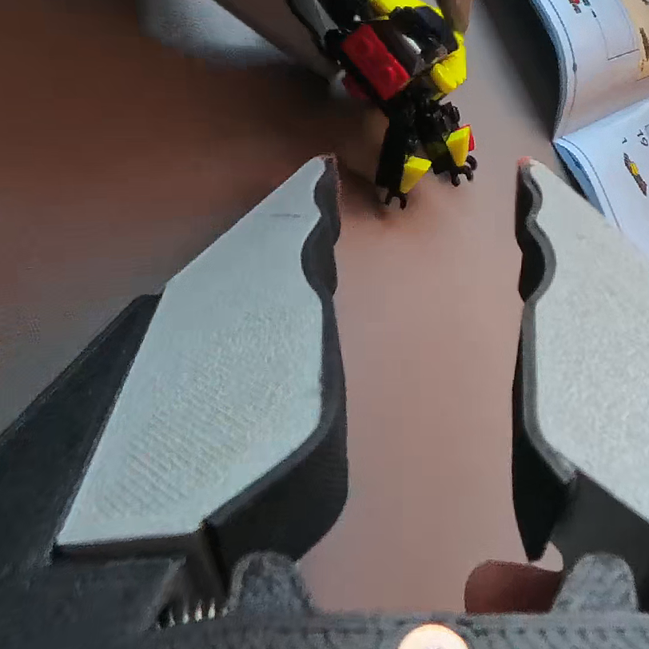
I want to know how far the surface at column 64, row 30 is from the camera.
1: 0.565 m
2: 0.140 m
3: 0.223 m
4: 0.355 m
2: 0.140 m
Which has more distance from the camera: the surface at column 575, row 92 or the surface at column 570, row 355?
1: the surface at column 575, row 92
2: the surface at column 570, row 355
1: the surface at column 575, row 92
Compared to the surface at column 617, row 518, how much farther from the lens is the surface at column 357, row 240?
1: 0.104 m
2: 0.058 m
1: 0.104 m
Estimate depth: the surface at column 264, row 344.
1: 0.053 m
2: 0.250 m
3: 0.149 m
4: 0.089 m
4: 0.089 m
